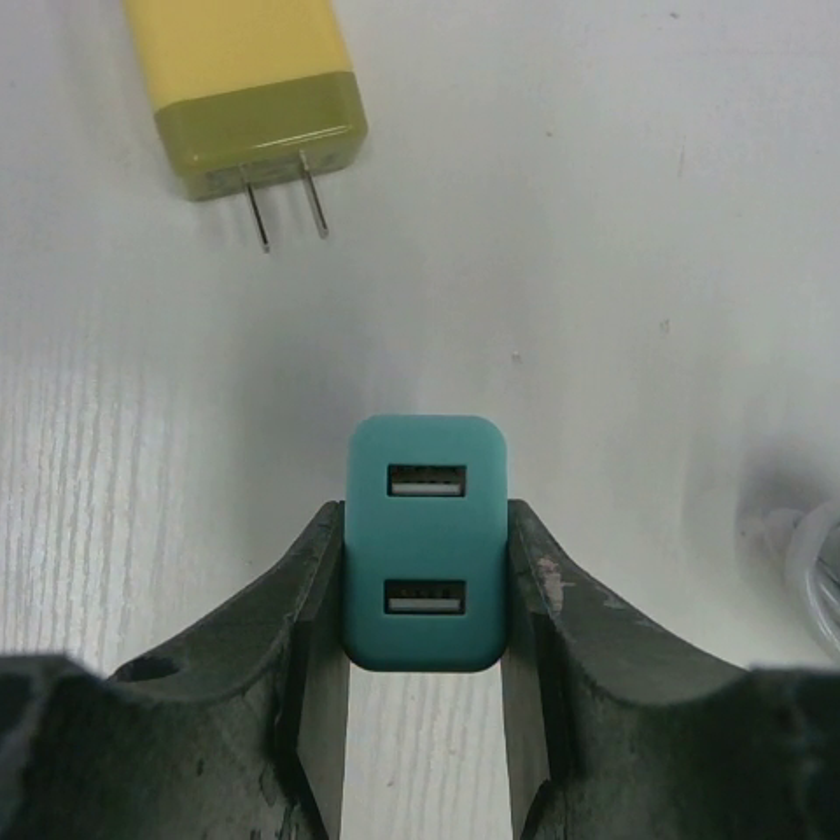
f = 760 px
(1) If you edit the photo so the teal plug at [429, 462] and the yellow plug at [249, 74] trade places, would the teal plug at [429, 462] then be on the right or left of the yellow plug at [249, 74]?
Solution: left
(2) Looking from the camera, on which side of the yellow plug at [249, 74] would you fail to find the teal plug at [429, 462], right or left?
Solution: left
